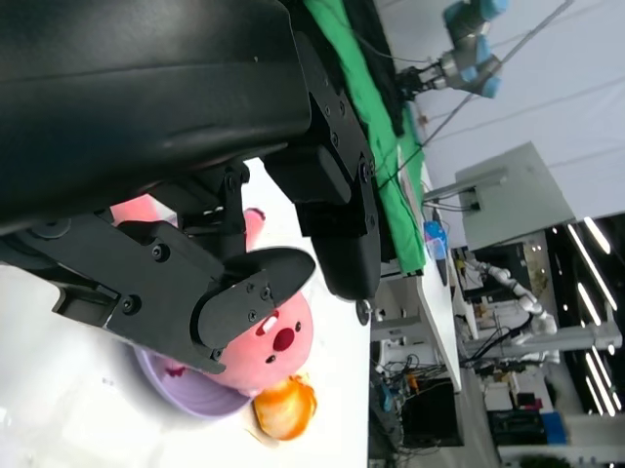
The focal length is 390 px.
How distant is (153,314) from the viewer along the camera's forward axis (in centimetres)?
8.8

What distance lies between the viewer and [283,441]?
0.446 meters

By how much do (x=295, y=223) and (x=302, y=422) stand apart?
1.001ft

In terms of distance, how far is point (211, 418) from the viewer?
0.320 m

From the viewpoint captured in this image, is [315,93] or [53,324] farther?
[53,324]

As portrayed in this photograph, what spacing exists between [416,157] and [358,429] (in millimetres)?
1031

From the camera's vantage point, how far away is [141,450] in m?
0.282

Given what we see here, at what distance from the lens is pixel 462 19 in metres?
1.108

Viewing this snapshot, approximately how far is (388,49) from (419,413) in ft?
7.542

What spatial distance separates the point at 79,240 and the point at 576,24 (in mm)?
2037

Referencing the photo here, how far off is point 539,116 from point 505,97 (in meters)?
0.192

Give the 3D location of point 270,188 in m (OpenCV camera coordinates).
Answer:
(-0.070, -0.068, 0.582)

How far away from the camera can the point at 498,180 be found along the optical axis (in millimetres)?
1554

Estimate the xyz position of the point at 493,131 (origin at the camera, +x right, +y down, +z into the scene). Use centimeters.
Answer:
(87.1, -51.2, 190.8)

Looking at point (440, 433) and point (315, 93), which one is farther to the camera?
point (440, 433)

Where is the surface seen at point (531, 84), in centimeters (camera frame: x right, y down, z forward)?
(96.9, -68.0, 173.8)

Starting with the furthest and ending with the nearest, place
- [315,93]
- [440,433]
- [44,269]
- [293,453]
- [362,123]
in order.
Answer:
[440,433]
[362,123]
[293,453]
[315,93]
[44,269]

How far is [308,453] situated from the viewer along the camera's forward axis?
0.484m

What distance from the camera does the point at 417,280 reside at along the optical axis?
1.165 metres

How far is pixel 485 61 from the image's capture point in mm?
1241

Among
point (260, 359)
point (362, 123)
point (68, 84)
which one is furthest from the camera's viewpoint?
point (362, 123)

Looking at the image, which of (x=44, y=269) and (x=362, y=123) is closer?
(x=44, y=269)

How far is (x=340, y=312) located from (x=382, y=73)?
0.746 m
